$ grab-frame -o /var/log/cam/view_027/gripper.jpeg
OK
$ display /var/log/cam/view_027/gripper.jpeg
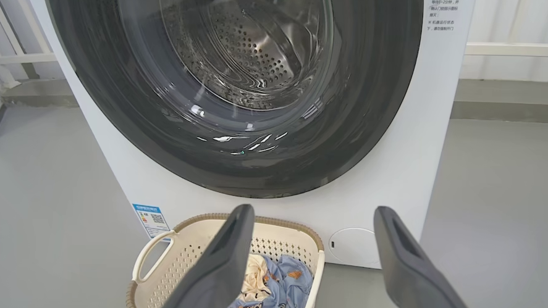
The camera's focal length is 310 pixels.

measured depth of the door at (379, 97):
0.334 m
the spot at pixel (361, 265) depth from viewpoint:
0.560 m
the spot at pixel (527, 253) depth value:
0.547 m
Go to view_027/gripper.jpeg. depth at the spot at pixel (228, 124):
0.483 m
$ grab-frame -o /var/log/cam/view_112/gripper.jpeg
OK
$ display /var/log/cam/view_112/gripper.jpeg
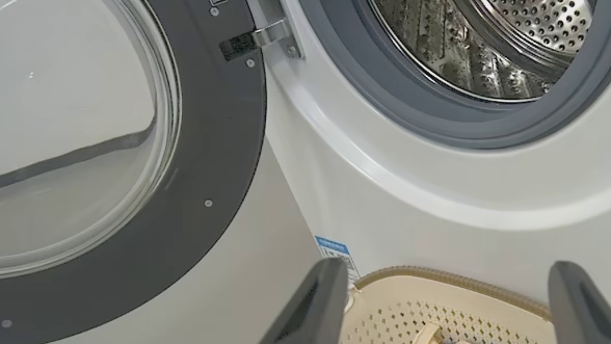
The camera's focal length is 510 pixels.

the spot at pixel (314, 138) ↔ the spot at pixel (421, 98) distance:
0.142 m
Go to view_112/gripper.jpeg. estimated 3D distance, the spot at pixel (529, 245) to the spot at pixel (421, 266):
0.166 m
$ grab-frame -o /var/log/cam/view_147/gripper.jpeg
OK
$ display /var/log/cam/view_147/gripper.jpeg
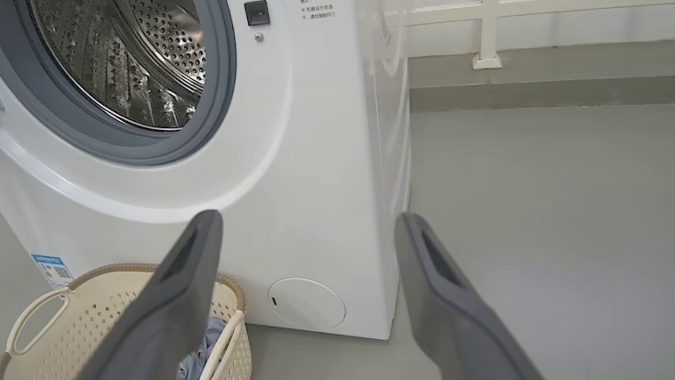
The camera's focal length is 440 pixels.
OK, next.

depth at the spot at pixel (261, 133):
0.456 m
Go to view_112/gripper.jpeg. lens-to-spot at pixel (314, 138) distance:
0.591 m
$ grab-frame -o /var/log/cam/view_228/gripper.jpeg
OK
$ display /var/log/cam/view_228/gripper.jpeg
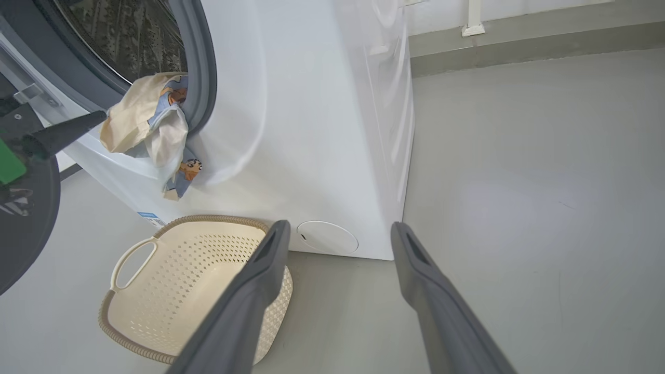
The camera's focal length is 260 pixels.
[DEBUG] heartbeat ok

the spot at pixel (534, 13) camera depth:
0.812 m
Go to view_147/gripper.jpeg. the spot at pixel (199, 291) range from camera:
0.082 m
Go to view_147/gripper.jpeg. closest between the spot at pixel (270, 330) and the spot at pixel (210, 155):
The spot at pixel (210, 155)
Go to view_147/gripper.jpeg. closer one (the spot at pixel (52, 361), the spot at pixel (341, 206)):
The spot at pixel (341, 206)
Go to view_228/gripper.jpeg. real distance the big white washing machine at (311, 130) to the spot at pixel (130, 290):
0.439 m
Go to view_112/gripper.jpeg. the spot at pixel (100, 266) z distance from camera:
0.525 m
